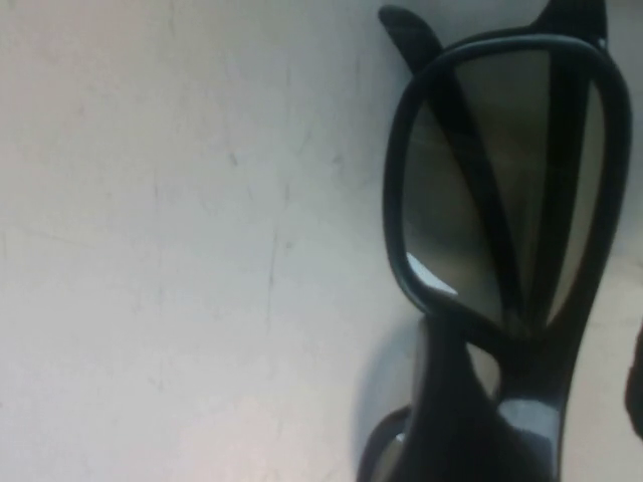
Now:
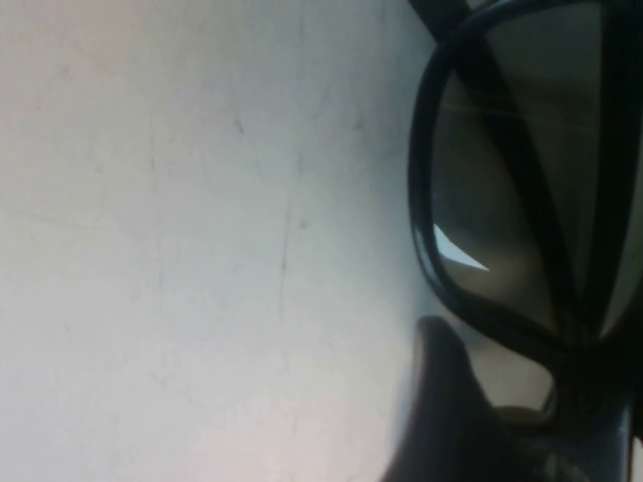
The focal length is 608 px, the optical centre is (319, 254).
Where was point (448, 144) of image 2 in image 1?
[415, 177]
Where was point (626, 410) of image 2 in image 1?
moved
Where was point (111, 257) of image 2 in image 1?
[114, 273]
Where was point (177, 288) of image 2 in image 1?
[174, 301]
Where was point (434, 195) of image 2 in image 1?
[403, 220]
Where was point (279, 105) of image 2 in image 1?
[269, 141]
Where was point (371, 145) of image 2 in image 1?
[348, 176]
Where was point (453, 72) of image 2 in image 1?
[420, 116]
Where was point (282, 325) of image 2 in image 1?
[268, 335]
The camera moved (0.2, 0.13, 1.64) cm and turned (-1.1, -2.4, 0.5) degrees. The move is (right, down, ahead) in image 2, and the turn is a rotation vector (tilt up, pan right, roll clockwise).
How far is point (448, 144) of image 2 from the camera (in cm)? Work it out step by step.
Match in image 1: (415, 177)
Lens distortion: small
Without the rotation = (415, 177) rotated by (1.1, 2.4, -0.5) degrees = (441, 164)
Parallax in y = 164 − 144 = 20 px
Pixels from centre = 164 − 254 = -90 px
Depth = (focal length × move down − pixels from centre × move ahead) / parallax = (608 × 0.13 − (-90) × 1.64) / 20 = (79.04 − (-147.6)) / 20 = 226.64 / 20 = 11.3 cm
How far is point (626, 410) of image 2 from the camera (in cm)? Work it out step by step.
Match in image 1: it moved, so can't triangulate
Depth ≈ 11.6 cm
